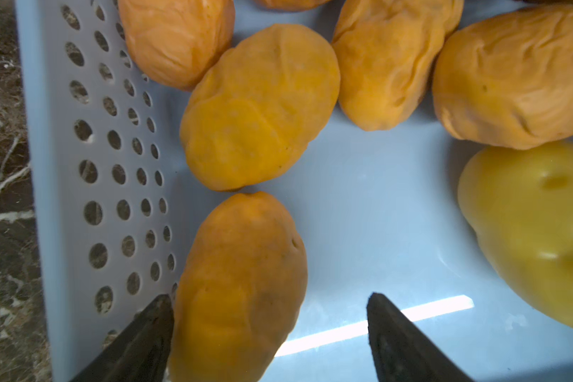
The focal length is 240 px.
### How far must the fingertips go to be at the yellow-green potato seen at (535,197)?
124 mm

